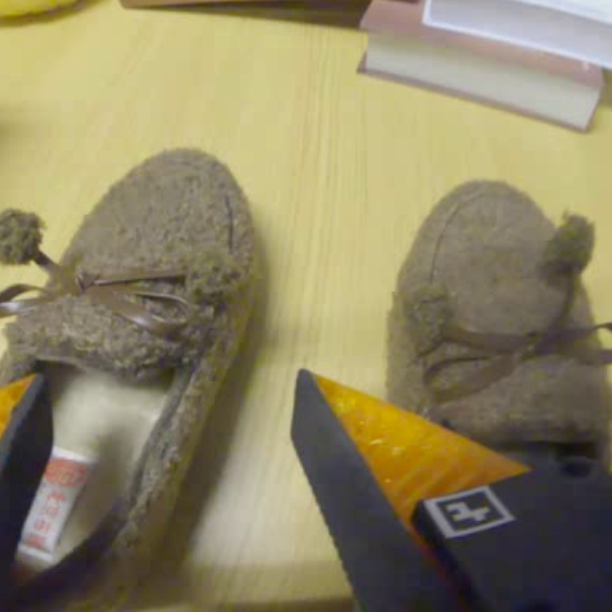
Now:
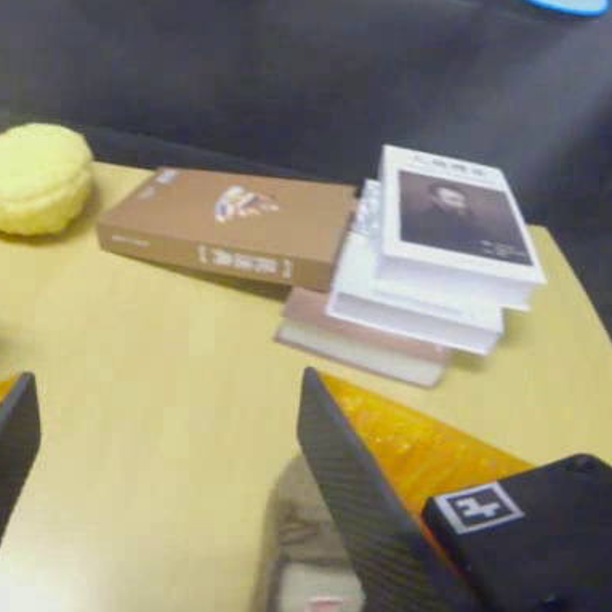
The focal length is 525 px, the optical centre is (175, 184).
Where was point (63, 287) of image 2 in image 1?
[76, 55]
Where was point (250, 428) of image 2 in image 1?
[348, 184]
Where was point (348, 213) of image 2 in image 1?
out of view
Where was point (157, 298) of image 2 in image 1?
[197, 46]
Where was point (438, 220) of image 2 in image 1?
out of view
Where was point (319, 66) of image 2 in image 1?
out of view
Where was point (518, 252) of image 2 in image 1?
out of view
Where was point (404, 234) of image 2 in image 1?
out of view
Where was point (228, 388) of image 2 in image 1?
[307, 134]
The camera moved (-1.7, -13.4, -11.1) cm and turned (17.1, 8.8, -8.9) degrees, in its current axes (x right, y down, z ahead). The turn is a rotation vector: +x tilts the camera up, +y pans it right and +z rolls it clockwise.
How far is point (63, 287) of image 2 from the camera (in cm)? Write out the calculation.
In image 1: (76, 55)
Lens distortion: too large to triangulate
Depth ≈ 52.6 cm
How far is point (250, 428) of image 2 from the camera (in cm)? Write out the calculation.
In image 1: (348, 184)
Lens distortion: too large to triangulate
Depth ≈ 37.8 cm
